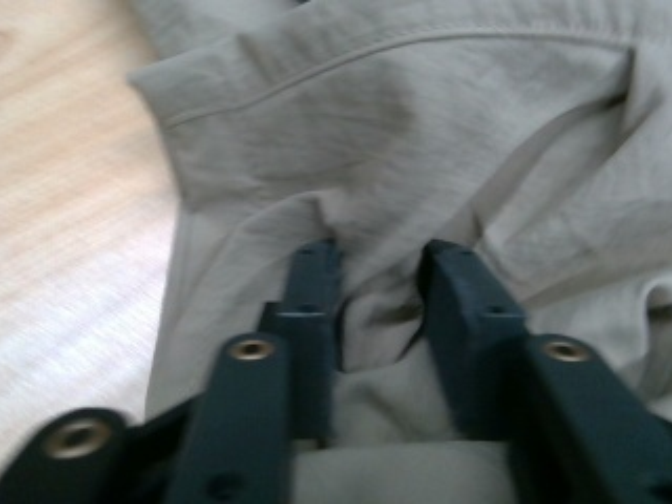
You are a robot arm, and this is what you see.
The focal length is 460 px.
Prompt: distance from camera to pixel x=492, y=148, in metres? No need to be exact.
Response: 0.11 m

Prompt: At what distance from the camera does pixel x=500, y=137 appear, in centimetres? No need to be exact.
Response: 12 cm

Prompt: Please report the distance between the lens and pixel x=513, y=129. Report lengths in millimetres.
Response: 118 mm

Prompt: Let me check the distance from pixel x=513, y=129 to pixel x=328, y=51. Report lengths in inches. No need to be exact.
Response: 2 in

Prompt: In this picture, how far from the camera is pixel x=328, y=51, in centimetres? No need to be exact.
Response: 11 cm

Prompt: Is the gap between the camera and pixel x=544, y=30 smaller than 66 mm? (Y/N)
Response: N

